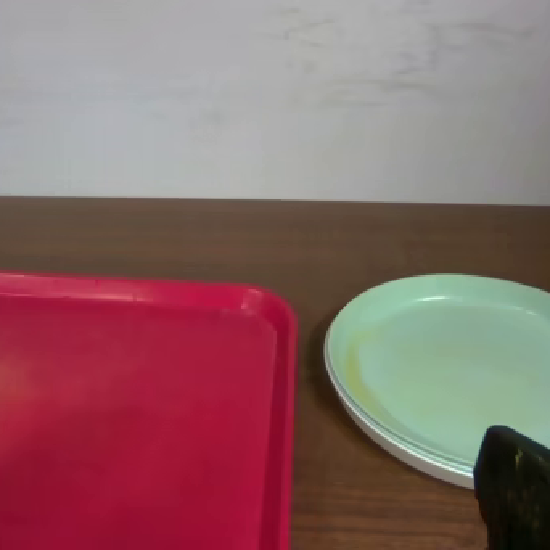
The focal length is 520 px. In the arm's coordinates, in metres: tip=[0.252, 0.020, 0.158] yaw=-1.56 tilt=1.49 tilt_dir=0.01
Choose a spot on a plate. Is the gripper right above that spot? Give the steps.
Plate: pixel (467, 354)
Where the gripper would land: below the picture
Gap right in the picture: about 0.160 m
Gap up in the picture: about 0.216 m
Picture right, in the arm's axes = (cos(yaw), sin(yaw)) = (cos(-1.56), sin(-1.56)) = (0.011, -1.000)
Picture up, in the arm's axes = (-sin(yaw), cos(yaw)) = (1.000, 0.011)
Move = gap right * picture right + gap up * picture up = 0.160 * (0.011, -1.000) + 0.216 * (1.000, 0.011) = (0.218, -0.158) m
New position = tip + move = (0.252, 0.020) + (0.218, -0.158) = (0.470, -0.138) m
Distance to move = sqrt(0.218^2 + (-0.158)^2) = 0.269 m
Lined up (within 0.02 m)? 0.269 >= 0.02, so no
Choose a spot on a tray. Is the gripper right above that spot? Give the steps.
Tray: pixel (118, 380)
Where the gripper would land: below the picture
Gap right in the picture: about -0.079 m
Gap up in the picture: about 0.203 m
Picture right, in the arm's axes = (cos(yaw), sin(yaw)) = (cos(-1.56), sin(-1.56)) = (0.011, -1.000)
Picture up, in the arm's axes = (-sin(yaw), cos(yaw)) = (1.000, 0.011)
Move = gap right * picture right + gap up * picture up = -0.079 * (0.011, -1.000) + 0.203 * (1.000, 0.011) = (0.202, 0.081) m
New position = tip + move = (0.252, 0.020) + (0.202, 0.081) = (0.454, 0.101) m
Distance to move = sqrt(0.202^2 + 0.081^2) = 0.218 m
Lined up (within 0.02 m)? 0.218 >= 0.02, so no
